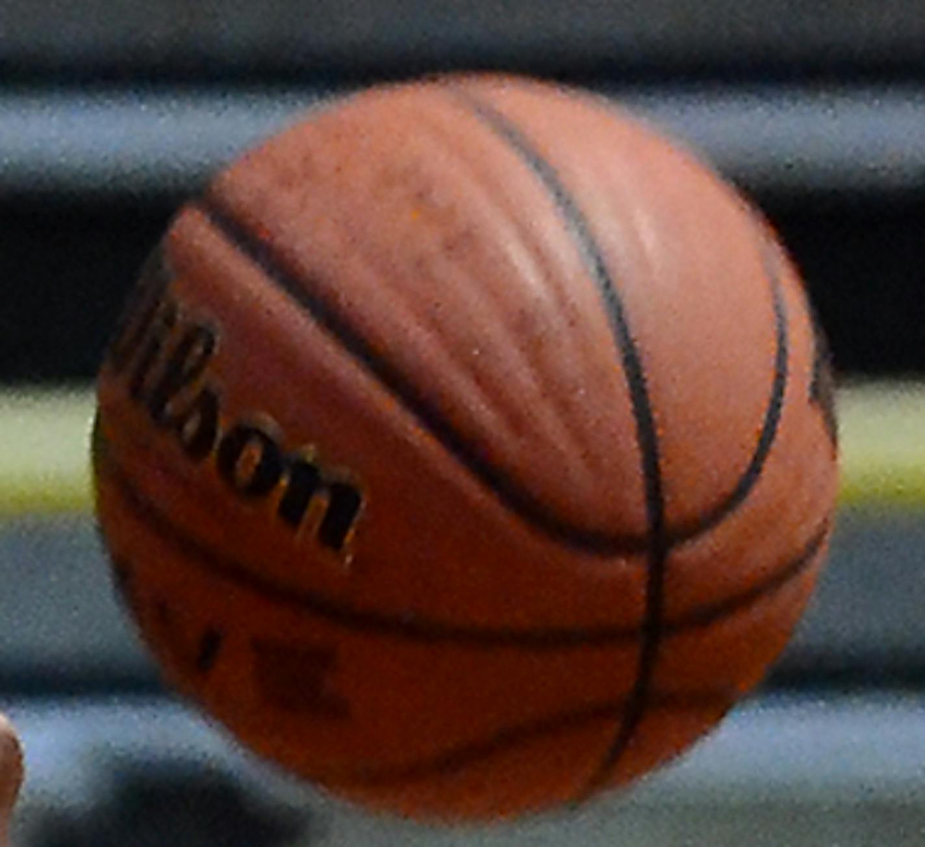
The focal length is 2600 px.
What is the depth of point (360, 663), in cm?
82.5
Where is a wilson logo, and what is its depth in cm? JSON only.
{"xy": [202, 425], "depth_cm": 83.2}
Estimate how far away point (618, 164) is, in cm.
85.3
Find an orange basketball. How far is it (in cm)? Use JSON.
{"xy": [465, 447], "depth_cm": 80.9}
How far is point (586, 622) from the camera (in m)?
0.82
